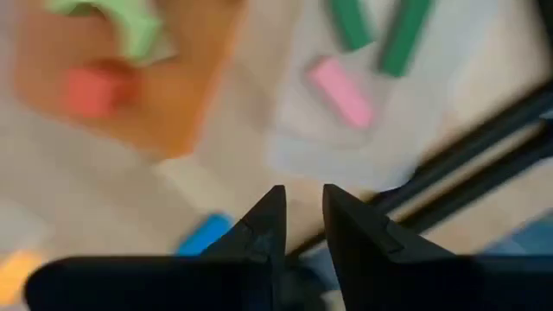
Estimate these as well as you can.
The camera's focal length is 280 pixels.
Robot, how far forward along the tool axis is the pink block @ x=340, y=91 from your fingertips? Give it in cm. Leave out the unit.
17.2
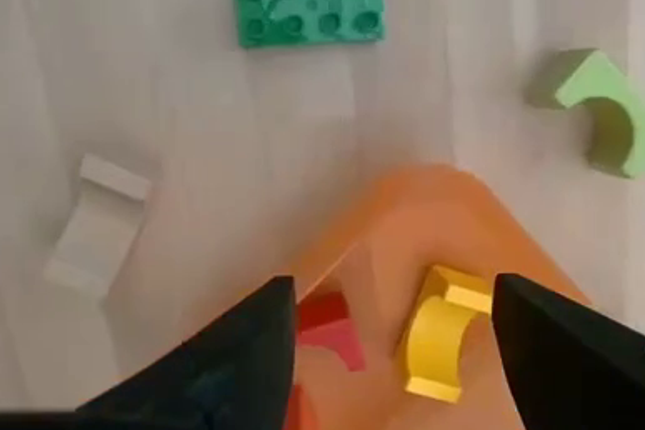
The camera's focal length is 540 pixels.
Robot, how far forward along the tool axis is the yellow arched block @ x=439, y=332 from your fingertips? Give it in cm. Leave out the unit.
15.1
